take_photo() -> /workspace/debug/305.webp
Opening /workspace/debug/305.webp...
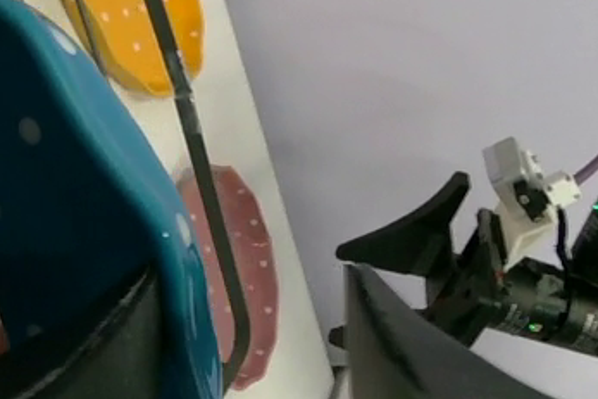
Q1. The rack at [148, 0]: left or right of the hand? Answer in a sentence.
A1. To center on the rack at [148, 0], the arm must translate left.

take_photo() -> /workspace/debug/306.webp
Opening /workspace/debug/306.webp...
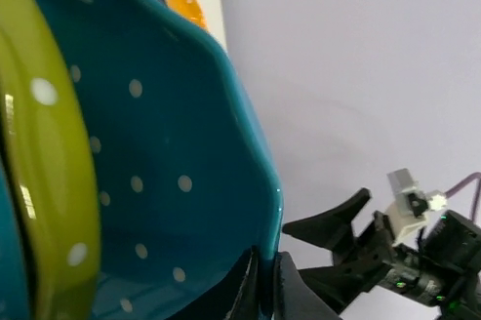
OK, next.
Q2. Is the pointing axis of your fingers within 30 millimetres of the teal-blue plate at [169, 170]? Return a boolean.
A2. false

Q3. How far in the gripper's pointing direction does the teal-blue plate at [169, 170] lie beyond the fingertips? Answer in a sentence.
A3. In the pointing direction, the distance still to close between the jaws and the teal-blue plate at [169, 170] is 41 millimetres.

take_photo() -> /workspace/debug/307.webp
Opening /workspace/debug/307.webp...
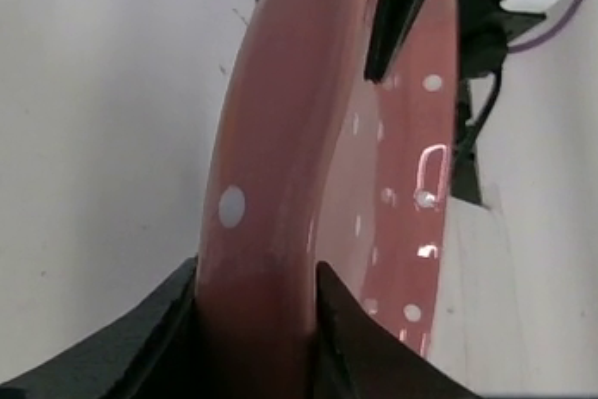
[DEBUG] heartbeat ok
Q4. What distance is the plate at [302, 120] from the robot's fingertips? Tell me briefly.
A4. The plate at [302, 120] lies roughly 47 millimetres from the fingertips.

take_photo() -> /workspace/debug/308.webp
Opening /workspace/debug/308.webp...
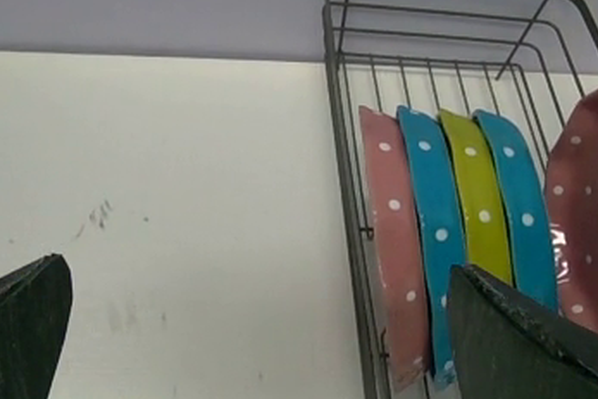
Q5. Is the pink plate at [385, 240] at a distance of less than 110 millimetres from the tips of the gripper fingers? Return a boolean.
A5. false

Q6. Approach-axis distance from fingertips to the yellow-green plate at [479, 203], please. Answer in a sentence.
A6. The forward distance from the fingertips along the approach axis to the yellow-green plate at [479, 203] is 168 millimetres.

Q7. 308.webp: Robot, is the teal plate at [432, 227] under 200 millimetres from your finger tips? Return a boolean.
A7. false

